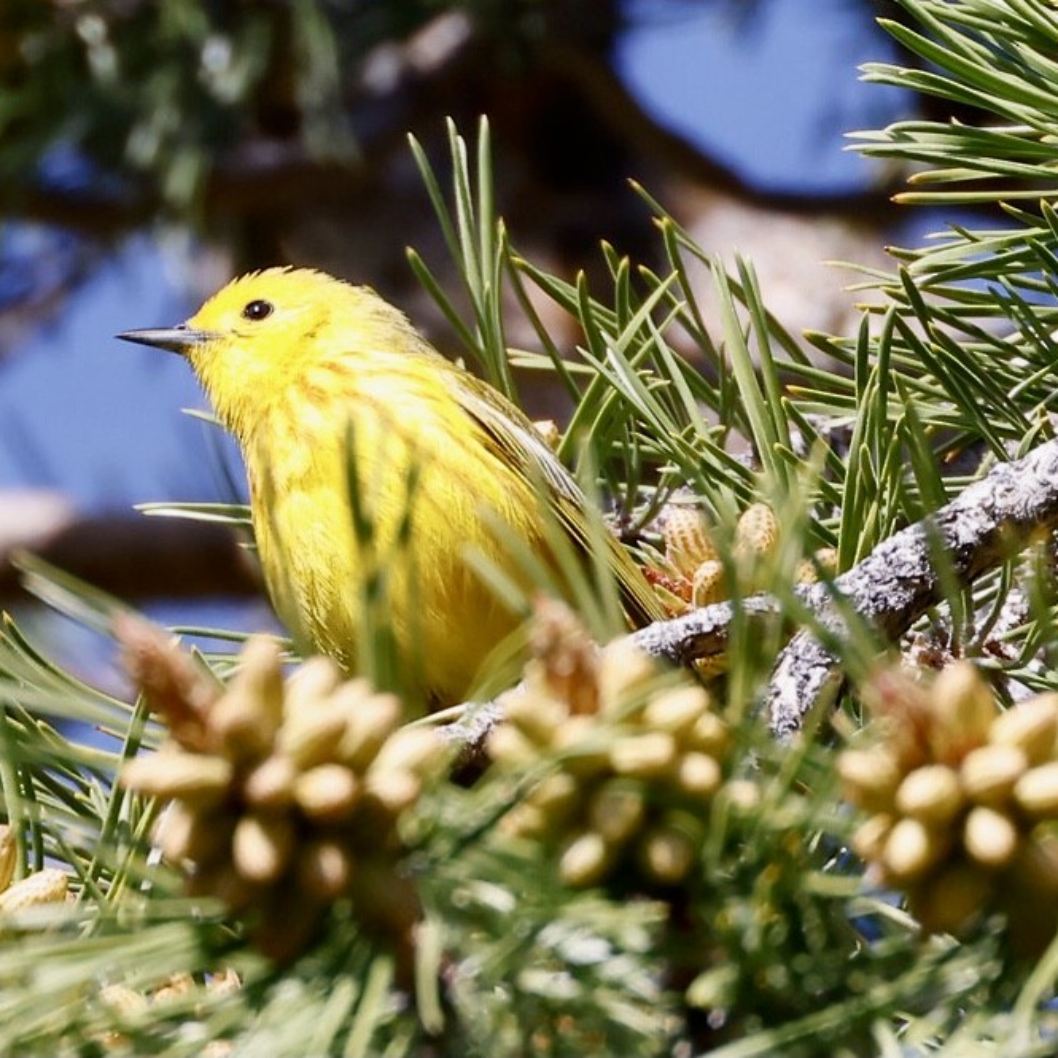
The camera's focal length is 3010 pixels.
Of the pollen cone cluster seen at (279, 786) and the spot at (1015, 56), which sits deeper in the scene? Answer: spot at (1015, 56)
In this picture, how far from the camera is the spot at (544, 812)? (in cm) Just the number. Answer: 33.0
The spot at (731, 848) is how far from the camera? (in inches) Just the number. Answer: 13.1
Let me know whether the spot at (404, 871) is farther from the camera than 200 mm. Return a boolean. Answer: true
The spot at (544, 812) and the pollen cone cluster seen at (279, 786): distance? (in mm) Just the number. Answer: 30
